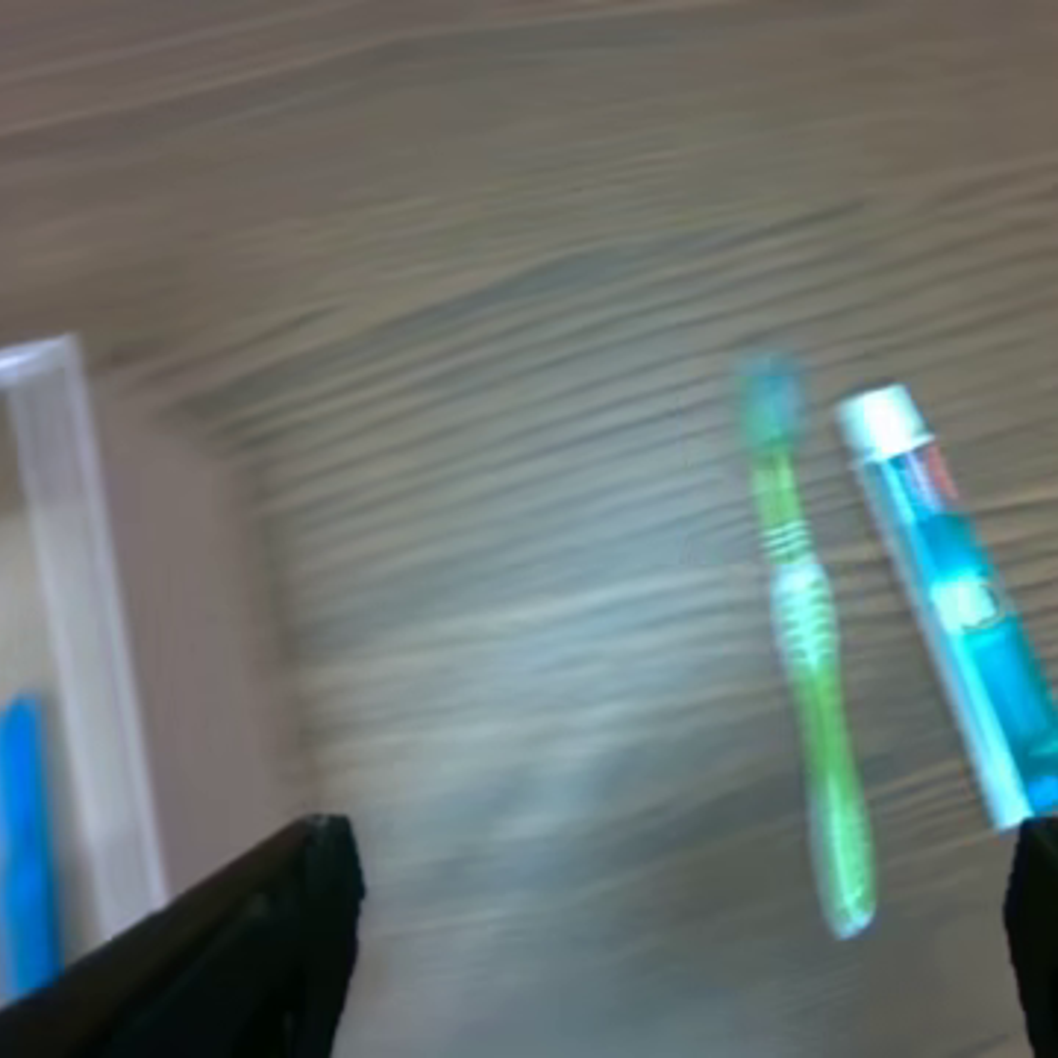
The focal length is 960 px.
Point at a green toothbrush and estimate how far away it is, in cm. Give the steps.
Position in the image: (771, 380)
Endpoints: (764, 360), (854, 932)
Size in the image = sqrt((854 - 764)^2 + (932 - 360)^2) = 579 px
Actual size: about 19.2 cm
Distance = focal length * actual size / size in the image = 960 * 19.2 / 579 = 31.8 cm
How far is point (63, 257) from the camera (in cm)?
34.0
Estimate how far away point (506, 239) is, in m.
0.344
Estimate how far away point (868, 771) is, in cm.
31.0
